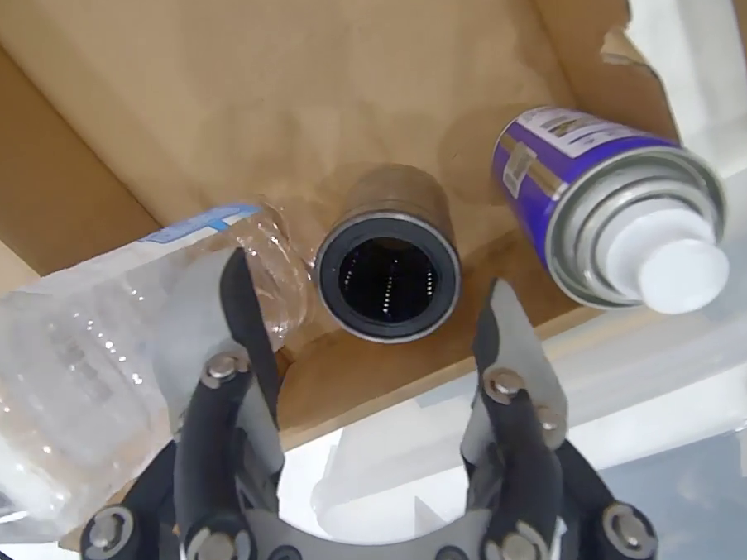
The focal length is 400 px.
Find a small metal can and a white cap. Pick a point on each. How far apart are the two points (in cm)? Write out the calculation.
Small metal can: at (621, 214), depth: about 8.3 cm
White cap: at (658, 254), depth: about 7.6 cm
Gap in the image plane: about 1.0 cm
Depth gap = 8.3 - 7.6 = 0.7 cm
Distance = sqrt(gap in the image plane^2 + depth gap^2) = sqrt(1.0^2 + 0.7^2) = 1.2 cm
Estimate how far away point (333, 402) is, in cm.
18.3
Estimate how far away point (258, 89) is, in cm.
17.1
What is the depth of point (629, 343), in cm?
12.1
